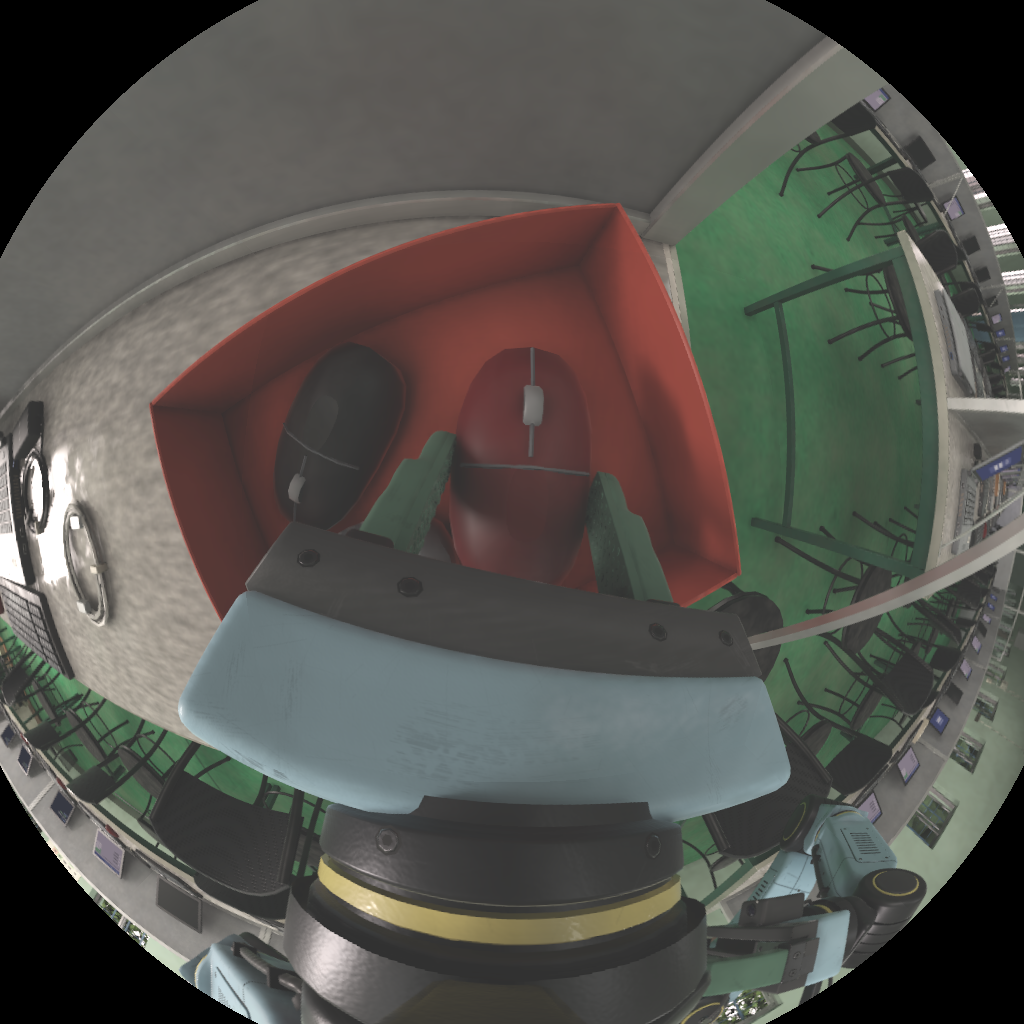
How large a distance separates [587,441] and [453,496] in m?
0.060

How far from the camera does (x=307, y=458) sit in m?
0.150

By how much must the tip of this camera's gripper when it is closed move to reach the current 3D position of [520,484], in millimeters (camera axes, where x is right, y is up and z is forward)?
(-2, -8, -25)

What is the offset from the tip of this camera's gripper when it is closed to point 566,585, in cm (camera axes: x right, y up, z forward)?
(2.9, -6.4, 6.0)

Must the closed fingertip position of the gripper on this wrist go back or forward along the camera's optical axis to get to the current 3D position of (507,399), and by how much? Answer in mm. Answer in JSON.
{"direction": "back", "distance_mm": 23}

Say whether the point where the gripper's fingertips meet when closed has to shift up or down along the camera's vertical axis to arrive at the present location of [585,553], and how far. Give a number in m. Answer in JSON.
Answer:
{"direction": "down", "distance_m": 0.044}

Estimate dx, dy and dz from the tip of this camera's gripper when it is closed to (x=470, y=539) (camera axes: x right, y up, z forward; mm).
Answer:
(-21, -29, -17)

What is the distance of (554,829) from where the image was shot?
0.090 feet

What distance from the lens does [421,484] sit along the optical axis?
106 mm

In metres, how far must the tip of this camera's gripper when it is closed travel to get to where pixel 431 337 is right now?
0.101

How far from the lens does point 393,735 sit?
37 millimetres

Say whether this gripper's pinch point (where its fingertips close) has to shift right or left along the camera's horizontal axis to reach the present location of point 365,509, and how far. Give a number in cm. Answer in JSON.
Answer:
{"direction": "left", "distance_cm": 9.1}

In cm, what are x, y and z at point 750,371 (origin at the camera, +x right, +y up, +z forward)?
(89.1, 52.5, 99.7)

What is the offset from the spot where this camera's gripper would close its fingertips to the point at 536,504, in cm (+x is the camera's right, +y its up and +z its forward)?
(0.4, -1.5, -2.3)

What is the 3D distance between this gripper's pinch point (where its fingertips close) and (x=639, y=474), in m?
0.093

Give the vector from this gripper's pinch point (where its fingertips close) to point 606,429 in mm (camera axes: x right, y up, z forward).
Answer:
(52, 32, 47)

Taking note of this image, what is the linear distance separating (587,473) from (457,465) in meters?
0.053

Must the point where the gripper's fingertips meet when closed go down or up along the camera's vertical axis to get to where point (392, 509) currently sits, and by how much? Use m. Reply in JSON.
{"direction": "down", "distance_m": 0.018}

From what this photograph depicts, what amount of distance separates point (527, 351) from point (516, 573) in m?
0.093

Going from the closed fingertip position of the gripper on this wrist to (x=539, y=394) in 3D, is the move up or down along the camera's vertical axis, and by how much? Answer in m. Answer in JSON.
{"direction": "up", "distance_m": 0.026}
